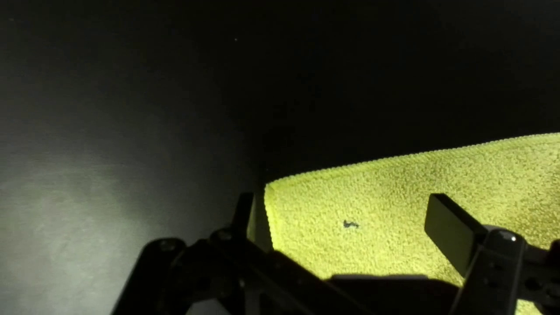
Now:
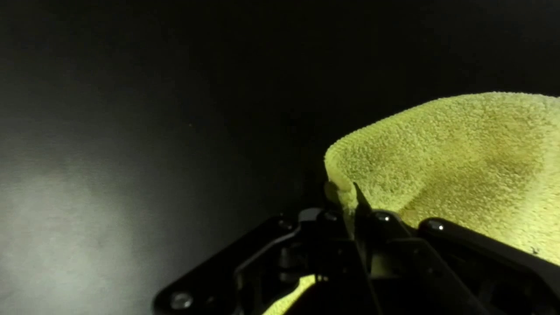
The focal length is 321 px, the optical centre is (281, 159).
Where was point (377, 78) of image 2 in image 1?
[450, 125]
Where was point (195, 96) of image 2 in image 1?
[275, 144]
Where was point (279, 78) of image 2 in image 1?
[355, 126]
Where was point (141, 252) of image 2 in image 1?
hidden
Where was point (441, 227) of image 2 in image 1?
on the gripper
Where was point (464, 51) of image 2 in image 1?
[537, 97]
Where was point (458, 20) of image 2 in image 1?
[533, 67]
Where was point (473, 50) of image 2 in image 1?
[546, 96]
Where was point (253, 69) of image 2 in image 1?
[331, 117]
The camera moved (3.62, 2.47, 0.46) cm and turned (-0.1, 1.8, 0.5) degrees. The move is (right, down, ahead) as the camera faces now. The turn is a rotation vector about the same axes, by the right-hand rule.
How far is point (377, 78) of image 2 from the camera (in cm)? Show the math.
Same point in image 1: (450, 125)
Lens distortion: small
With the camera's turn undone = (450, 125) rotated by (0.1, -1.8, -0.5) degrees = (437, 124)
Parallax in x = 437 - 377 = 60 px
Pixels from centre = 437 - 281 = 156 px
Depth = (focal length * move right - pixels from centre * move ahead) / parallax = (321 * 3.62 - 156 * 0.46) / 60 = (1162.02 - 71.76) / 60 = 1090.26 / 60 = 18.2 cm
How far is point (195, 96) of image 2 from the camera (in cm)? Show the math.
Same point in image 1: (275, 144)
Lens distortion: small
With the camera's turn undone = (275, 144) rotated by (0.1, -1.8, -0.5) degrees = (265, 144)
Parallax in x = 265 - 195 = 70 px
Pixels from centre = 265 - 281 = -16 px
Depth = (focal length * move right - pixels from centre * move ahead) / parallax = (321 * 3.62 - (-16) * 0.46) / 70 = (1162.02 - (-7.36)) / 70 = 1169.38 / 70 = 16.7 cm
